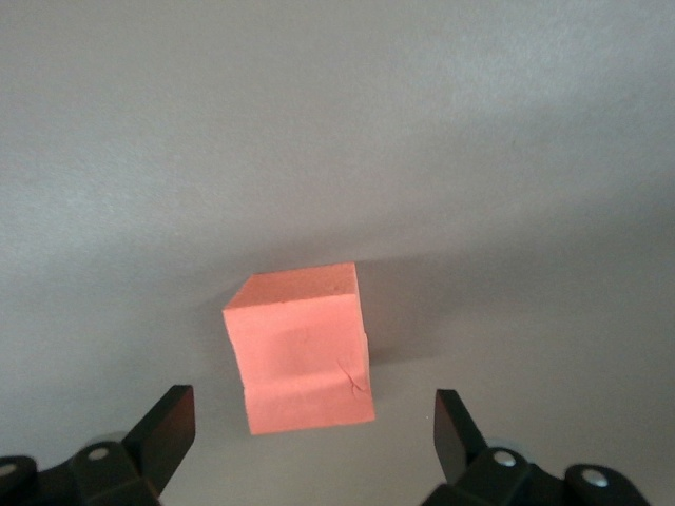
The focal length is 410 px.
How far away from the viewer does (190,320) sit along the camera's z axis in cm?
24.0

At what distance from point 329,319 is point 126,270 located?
0.441ft

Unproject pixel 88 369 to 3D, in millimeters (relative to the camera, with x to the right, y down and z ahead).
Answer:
(-155, 69, 249)

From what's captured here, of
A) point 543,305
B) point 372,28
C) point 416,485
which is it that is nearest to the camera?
point 372,28

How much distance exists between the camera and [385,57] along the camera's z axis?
206 mm

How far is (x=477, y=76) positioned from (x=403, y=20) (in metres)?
0.05

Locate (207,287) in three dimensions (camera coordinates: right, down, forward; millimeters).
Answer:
(-77, 17, 235)

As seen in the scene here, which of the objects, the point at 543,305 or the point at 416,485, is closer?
the point at 543,305

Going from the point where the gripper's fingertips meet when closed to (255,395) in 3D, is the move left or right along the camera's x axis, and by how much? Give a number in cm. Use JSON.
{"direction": "left", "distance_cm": 2.8}

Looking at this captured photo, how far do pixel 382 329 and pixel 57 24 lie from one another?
0.770ft

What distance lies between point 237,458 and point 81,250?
0.16 metres

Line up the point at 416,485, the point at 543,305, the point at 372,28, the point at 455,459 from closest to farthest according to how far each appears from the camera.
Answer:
the point at 455,459
the point at 372,28
the point at 543,305
the point at 416,485

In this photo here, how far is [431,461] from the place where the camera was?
0.26m

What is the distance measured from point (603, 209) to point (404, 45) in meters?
0.14

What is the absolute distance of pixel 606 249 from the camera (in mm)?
224

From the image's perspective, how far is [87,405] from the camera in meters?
0.25

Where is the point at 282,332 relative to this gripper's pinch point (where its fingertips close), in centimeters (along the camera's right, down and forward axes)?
(-1.5, -3.0, 1.3)

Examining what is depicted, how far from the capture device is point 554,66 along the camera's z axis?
0.20 metres

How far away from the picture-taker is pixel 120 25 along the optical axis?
8.12 inches

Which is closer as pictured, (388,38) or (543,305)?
(388,38)

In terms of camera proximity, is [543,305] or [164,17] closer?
[164,17]

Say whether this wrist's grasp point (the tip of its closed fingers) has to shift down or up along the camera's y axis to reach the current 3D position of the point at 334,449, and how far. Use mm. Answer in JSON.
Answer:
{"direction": "down", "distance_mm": 59}

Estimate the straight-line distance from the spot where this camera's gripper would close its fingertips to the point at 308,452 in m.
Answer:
0.11

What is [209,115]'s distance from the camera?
0.21m

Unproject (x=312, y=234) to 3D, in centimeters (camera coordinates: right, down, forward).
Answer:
(-1.6, -1.3, 22.7)

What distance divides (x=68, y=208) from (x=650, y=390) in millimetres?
354

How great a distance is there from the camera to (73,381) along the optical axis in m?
0.25
